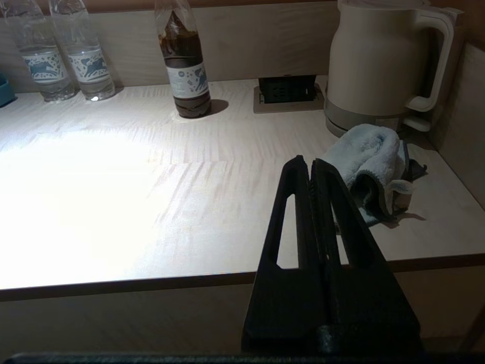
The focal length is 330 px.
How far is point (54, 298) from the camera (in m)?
0.323
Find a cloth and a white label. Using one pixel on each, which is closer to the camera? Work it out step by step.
Cloth: at (367, 154), depth ≈ 38.0 cm
White label: at (189, 84), depth ≈ 54.9 cm
Comparison: 38.0 < 54.9
Closer: cloth
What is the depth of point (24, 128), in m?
0.580
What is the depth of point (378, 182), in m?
0.341
